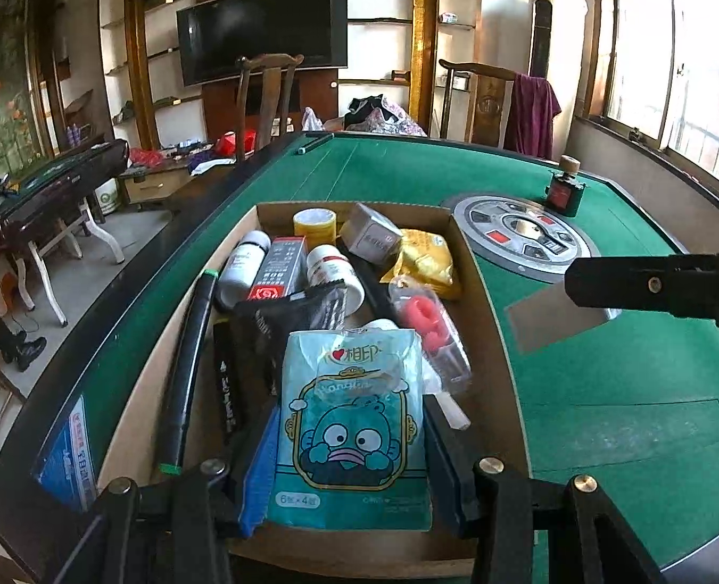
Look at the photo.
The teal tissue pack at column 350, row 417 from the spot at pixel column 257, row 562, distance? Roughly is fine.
Straight line: 11 centimetres.

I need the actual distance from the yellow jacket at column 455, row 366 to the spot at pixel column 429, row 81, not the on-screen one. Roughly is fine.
I can't find the yellow jacket in this picture.

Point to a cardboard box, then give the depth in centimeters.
column 486, row 300, 21 centimetres

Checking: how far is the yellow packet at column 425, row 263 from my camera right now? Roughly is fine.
It's 26 centimetres away.

